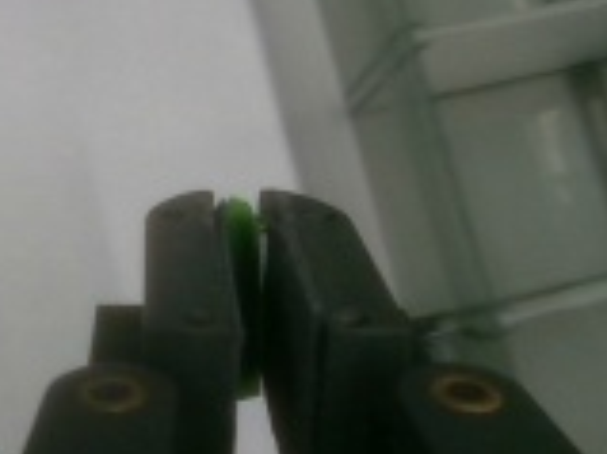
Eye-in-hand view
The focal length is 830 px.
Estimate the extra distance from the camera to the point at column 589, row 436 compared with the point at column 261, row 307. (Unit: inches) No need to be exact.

3

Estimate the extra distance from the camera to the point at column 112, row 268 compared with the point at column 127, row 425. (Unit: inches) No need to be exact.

4

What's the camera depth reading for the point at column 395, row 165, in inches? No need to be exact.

6

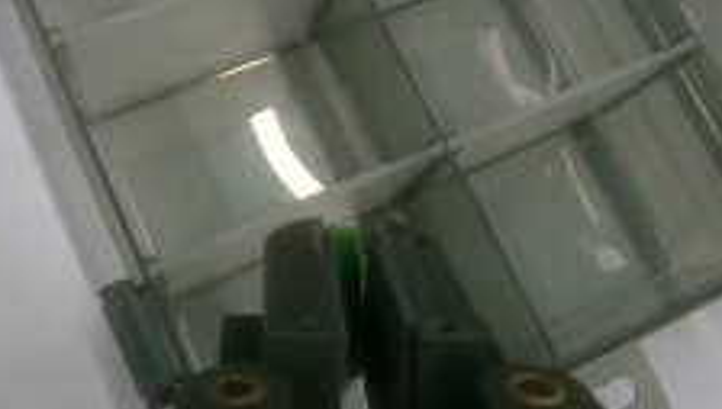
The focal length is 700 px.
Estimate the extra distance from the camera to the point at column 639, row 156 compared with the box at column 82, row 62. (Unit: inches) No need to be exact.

2

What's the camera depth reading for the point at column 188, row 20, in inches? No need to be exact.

6

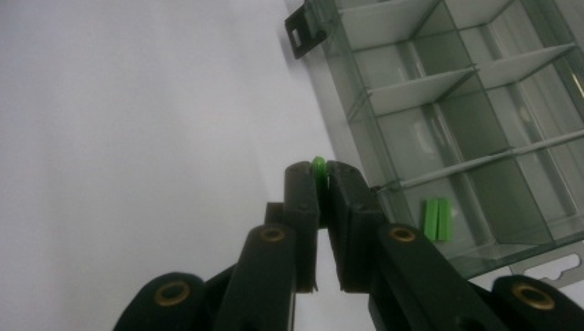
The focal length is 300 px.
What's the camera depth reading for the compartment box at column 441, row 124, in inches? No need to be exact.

7

